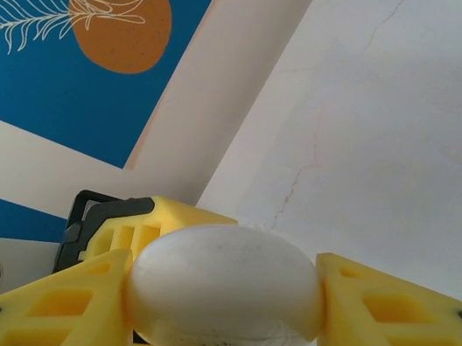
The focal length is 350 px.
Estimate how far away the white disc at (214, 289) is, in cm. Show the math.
Physical size ≈ 4.4 cm
Opposite edges: (129, 282), (321, 299)
Size in pixels = √((321 - 129)² + (299 - 282)²) = 193 px
Depth = focal length × physical size / size in pixels = 350 × 4.4 / 193 = 8.0 cm
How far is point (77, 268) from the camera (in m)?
0.079
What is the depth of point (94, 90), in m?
0.549
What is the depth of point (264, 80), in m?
0.649
